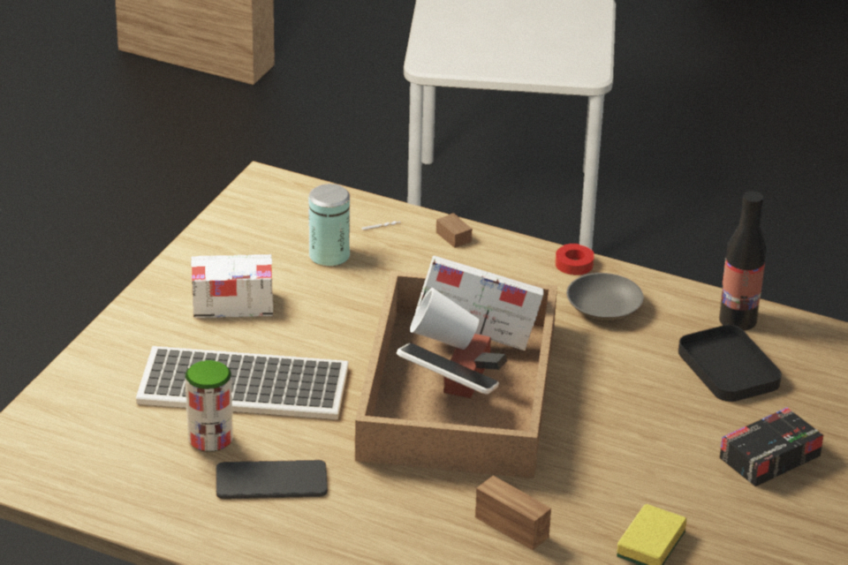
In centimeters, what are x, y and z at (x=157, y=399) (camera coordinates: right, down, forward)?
(-39.4, 17.3, 344.9)

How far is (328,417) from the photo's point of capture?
343.7 cm

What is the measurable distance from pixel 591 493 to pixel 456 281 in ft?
1.367

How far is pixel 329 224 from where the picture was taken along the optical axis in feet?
12.189

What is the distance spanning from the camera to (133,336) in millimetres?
3597

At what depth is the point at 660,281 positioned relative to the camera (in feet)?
12.322

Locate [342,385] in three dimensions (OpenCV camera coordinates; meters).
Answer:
(-0.122, 0.154, 3.486)

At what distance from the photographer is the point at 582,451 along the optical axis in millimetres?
3393

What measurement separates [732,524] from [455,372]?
46.2cm

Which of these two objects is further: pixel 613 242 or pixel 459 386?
pixel 613 242

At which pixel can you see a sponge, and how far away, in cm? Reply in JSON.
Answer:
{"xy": [651, 537], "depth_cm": 320.3}

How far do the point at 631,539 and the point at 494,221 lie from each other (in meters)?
2.136

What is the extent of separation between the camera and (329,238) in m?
3.730

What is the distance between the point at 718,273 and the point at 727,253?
1538 mm

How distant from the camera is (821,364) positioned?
3582mm

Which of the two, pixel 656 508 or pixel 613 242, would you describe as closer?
pixel 656 508

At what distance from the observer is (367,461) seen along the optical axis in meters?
3.360

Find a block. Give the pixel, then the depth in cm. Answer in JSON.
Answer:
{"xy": [512, 513], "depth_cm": 320.7}

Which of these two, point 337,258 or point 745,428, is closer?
point 745,428
